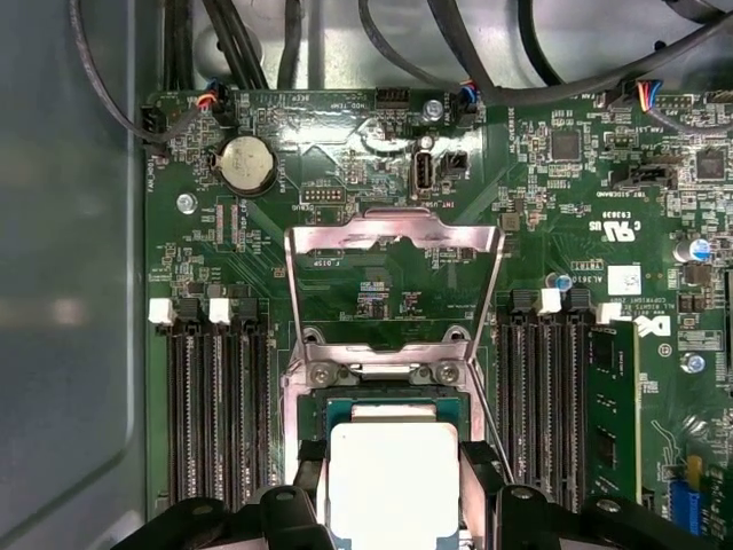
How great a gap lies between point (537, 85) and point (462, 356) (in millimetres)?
118

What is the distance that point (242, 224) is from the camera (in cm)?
17.2

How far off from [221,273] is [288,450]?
7.2 cm

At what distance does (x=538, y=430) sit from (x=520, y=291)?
5.5 cm

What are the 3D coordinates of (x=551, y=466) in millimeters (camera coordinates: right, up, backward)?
(70, -71, -171)

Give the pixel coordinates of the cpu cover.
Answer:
(332, 238)

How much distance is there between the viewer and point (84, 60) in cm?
13.3

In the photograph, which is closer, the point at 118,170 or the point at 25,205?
the point at 25,205

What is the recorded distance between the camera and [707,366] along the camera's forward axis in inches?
6.91

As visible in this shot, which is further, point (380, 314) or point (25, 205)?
point (380, 314)

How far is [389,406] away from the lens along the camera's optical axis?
0.149 meters

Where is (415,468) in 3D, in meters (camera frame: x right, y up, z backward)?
(0.015, -0.059, -0.143)

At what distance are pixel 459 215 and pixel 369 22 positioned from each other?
0.077 metres

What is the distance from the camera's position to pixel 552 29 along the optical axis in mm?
190

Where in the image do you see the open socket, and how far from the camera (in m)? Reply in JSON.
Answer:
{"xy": [307, 417], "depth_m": 0.170}

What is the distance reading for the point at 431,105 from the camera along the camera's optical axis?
0.173 metres

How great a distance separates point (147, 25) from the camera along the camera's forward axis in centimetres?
17.7

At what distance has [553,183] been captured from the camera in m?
0.176
